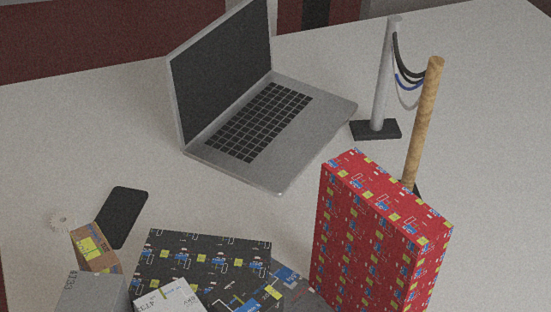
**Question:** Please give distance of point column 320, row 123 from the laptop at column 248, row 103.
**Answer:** 0.6 ft

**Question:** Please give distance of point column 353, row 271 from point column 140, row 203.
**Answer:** 1.5 ft

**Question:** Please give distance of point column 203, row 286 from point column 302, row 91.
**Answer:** 2.0 ft

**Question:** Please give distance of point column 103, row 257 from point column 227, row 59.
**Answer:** 1.9 ft

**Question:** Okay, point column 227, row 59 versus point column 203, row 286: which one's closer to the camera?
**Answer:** Point column 203, row 286

